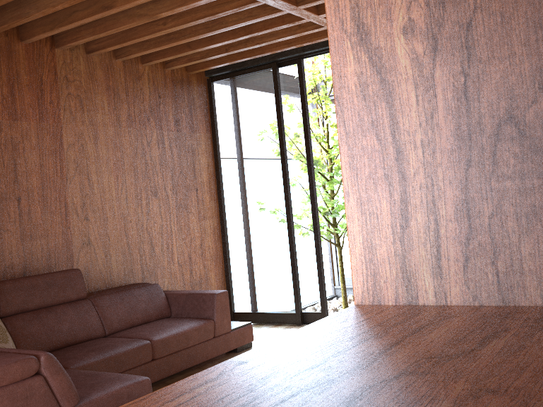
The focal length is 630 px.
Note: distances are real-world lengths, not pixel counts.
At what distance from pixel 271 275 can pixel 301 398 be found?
5.08 m

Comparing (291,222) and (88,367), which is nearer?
(88,367)

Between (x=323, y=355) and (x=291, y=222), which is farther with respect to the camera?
(x=291, y=222)

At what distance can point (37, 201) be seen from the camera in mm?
4189

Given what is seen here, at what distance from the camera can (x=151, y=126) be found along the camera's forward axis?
514 cm

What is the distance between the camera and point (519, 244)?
72 centimetres

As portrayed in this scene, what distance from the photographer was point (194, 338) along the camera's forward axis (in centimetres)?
418

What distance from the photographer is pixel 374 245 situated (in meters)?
0.82

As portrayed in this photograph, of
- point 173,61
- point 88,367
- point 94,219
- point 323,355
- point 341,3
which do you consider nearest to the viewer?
point 323,355

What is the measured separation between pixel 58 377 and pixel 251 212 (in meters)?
3.18

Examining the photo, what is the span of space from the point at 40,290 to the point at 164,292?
1058 mm

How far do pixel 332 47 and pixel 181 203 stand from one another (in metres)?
4.62

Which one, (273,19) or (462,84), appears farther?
(273,19)

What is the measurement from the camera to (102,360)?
139 inches

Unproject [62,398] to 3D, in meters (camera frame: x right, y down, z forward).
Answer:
(-0.85, 0.79, 2.59)

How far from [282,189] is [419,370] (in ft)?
16.1

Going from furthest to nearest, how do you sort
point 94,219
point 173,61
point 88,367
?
point 173,61 > point 94,219 > point 88,367

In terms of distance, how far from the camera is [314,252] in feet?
17.5

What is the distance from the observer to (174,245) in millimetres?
5254

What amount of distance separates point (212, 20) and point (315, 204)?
5.85 ft

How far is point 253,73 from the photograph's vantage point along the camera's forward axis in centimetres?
552

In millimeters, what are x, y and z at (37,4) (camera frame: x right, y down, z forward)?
(-1355, -1155, 3621)

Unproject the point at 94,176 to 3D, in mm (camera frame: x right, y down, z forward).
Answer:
(-1299, -198, 4605)
